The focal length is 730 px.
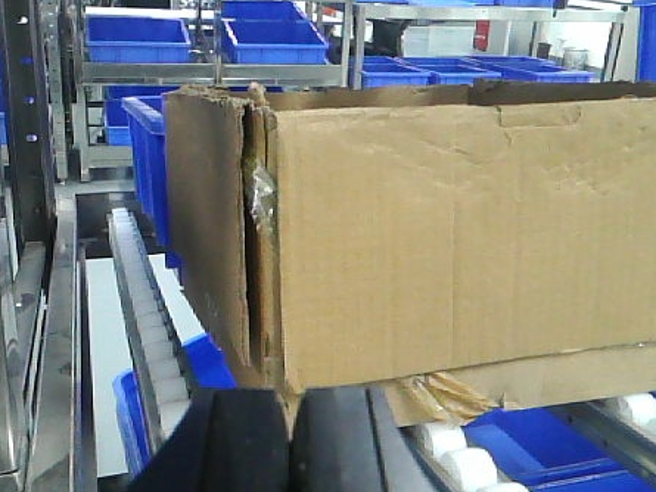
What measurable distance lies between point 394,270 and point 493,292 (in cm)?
6.6

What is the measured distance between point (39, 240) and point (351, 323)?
56.7 centimetres

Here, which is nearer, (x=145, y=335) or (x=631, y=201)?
(x=631, y=201)

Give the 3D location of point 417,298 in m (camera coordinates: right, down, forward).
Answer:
(0.051, 0.030, 0.418)

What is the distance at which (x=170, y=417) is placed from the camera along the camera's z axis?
0.457m

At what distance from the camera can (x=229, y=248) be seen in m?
0.432

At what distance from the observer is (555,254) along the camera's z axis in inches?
17.46

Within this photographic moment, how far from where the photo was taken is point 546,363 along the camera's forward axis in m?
0.464

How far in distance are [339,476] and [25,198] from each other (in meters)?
0.853

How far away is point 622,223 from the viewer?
1.494 feet

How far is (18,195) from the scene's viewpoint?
846 millimetres

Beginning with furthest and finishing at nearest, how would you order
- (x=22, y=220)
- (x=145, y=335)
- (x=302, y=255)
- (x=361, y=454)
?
(x=22, y=220)
(x=145, y=335)
(x=302, y=255)
(x=361, y=454)

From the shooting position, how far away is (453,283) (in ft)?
1.392

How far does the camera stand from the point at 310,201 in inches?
15.09

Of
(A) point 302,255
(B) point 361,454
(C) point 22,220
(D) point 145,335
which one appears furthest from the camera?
(C) point 22,220

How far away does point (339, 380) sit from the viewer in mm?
412

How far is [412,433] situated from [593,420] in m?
0.134

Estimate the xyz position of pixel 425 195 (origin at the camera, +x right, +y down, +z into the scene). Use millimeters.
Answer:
(53, -28, 406)

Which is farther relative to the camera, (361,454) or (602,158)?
(602,158)

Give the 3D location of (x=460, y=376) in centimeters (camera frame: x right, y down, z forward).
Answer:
(7.9, 7.8, 44.4)

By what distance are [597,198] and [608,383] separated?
0.405 feet

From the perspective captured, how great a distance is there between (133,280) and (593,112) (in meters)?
0.466

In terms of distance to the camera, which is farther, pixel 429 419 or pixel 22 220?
pixel 22 220
